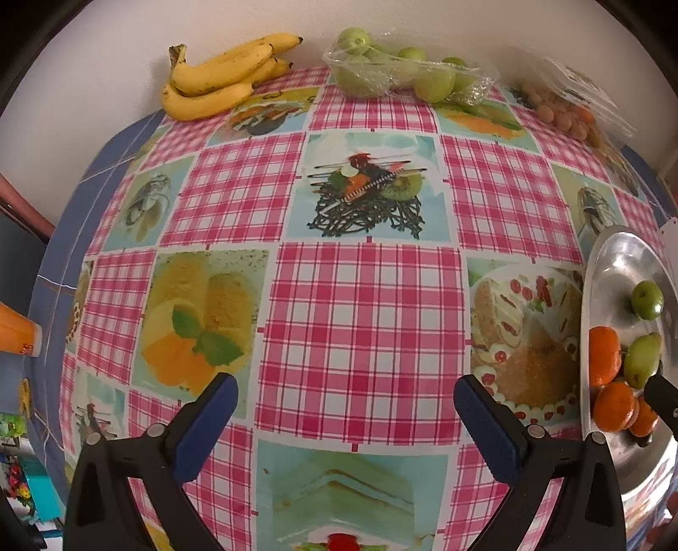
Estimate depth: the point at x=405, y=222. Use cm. 16.7
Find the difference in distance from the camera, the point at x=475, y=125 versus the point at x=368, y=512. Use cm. 8.2
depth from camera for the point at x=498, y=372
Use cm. 13.1
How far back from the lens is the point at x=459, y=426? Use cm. 12.4
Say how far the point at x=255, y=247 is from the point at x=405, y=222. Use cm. 10.4
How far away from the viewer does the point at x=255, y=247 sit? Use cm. 17.2
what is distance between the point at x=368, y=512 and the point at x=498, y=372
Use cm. 11.2
